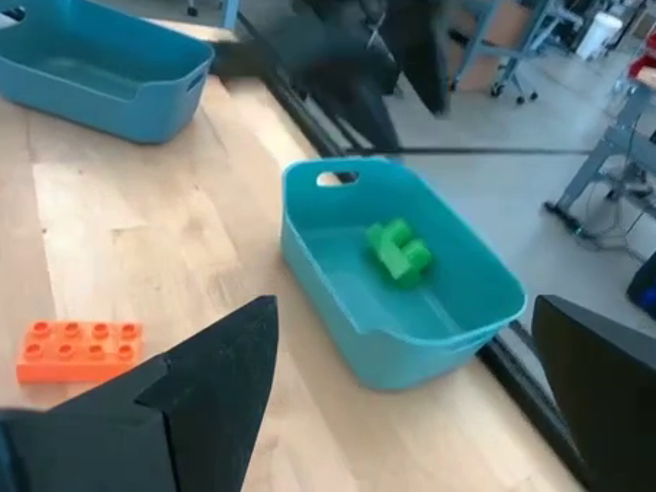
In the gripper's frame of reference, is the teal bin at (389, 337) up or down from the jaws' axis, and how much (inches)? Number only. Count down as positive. 4
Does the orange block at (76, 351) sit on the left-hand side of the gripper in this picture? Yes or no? yes
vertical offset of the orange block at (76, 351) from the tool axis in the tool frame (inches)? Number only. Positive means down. 4
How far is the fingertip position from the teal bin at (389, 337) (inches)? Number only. 7
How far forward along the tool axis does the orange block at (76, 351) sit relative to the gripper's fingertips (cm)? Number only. 14
